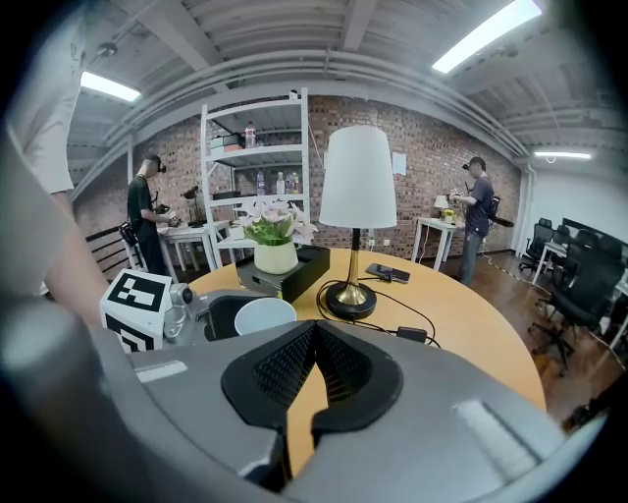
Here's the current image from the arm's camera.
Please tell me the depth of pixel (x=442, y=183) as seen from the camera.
5.9 feet
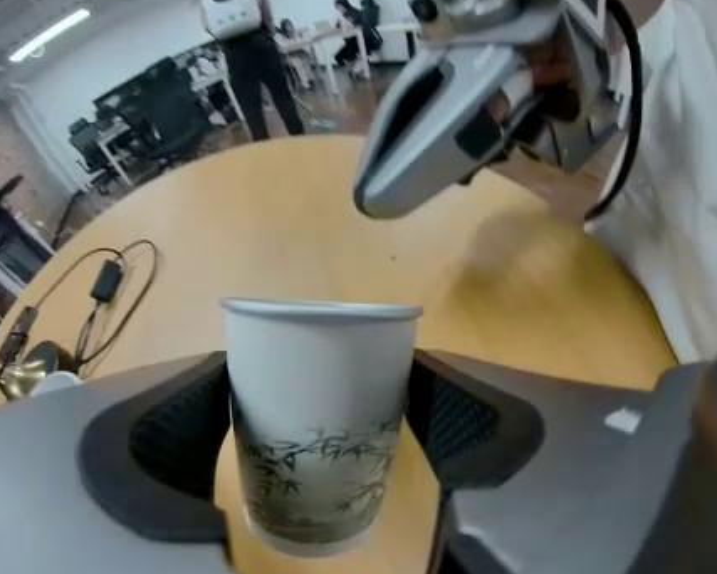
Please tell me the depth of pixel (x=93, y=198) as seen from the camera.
8.2 feet
